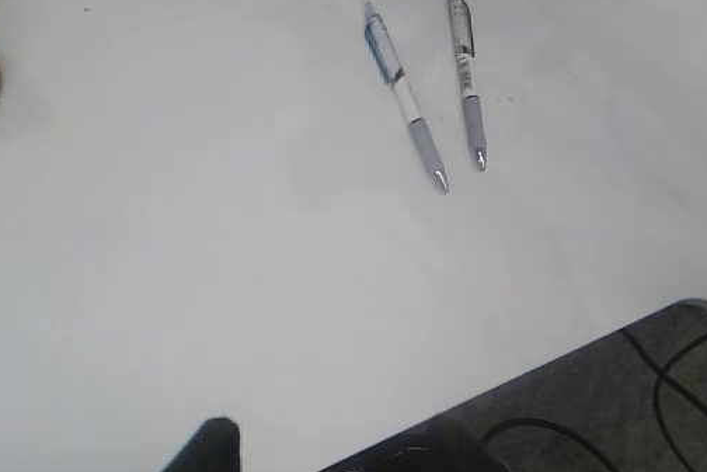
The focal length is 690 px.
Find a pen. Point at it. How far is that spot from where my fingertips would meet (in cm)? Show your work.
Where the fingertips would meet: pixel (333, 467), depth: about 12.0 cm
Pen: pixel (378, 34), depth: about 48.5 cm
Forward = object depth - fingertip depth = 48.5 - 12.0 = 36.5 cm
Right of the fingertips: about 3.8 cm
Down from the fingertips: about -20.7 cm
Total distance = sqrt(forward^2 + right^2 + down^2) = sqrt(36.5^2 + 3.8^2 + (-20.7)^2) = 42.1 cm
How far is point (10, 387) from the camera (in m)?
0.386
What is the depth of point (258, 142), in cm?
45.4
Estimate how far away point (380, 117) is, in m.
0.479
